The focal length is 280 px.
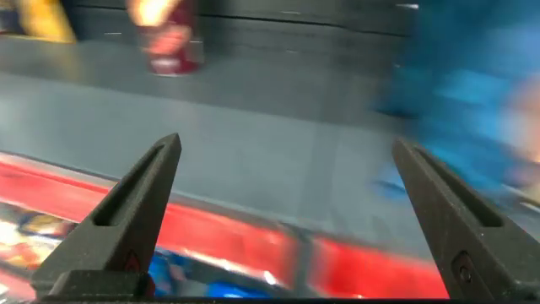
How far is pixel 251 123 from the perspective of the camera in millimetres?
300

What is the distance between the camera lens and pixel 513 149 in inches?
6.94

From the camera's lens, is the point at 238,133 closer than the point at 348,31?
Yes

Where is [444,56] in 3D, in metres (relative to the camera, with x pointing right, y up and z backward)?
(0.135, 0.075, -0.212)

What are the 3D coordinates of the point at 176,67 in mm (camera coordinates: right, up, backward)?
(-132, 120, -391)

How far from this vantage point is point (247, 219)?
208mm

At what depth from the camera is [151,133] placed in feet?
0.943

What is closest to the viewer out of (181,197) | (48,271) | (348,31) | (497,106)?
(48,271)

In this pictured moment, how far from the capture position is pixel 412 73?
0.258m

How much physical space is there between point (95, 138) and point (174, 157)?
22.3 centimetres

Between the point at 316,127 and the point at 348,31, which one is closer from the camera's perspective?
the point at 316,127

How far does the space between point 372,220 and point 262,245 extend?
0.273ft

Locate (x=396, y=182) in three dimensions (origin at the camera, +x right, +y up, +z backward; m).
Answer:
(0.106, -0.025, -0.229)

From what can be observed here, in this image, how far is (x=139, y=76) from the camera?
1.266 feet

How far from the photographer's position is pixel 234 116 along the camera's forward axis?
0.310m

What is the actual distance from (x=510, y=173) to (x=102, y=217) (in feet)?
0.760

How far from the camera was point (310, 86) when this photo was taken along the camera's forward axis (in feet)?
1.193

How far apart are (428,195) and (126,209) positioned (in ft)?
0.328

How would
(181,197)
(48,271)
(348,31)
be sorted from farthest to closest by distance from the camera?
(348,31) → (181,197) → (48,271)

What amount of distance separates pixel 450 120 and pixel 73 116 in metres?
0.375

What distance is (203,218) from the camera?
21.4 cm

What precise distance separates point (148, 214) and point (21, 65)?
0.510 meters

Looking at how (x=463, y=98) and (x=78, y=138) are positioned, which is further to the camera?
(x=78, y=138)
